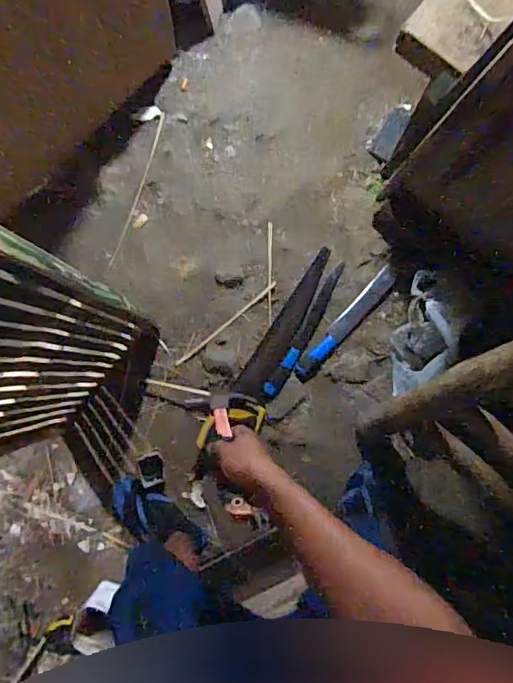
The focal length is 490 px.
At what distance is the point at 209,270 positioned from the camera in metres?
1.298

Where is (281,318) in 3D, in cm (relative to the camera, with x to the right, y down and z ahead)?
(6.5, -6.1, 128.7)

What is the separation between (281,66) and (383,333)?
0.755m

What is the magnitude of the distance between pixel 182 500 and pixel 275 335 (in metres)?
0.492

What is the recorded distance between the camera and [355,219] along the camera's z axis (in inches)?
51.45

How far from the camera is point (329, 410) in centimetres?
125.7

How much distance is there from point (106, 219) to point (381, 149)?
76.2 cm

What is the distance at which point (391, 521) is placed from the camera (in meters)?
0.510

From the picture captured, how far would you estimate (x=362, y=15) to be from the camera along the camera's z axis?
1.424 metres

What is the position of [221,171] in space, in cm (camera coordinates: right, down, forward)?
(-9.3, -45.5, 129.8)

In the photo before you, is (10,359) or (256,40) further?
(256,40)

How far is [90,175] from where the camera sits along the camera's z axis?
1.243 meters

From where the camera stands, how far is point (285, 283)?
50.48 inches

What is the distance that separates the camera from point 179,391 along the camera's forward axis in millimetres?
1275

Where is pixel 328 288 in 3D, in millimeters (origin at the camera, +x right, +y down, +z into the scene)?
(188, -138, 1268)

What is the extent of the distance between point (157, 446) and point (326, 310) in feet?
1.857

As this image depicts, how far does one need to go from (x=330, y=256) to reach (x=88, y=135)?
677 mm

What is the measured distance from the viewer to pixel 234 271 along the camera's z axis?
1296mm

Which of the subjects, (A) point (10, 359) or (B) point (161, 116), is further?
(B) point (161, 116)

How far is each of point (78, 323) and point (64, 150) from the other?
1.940ft
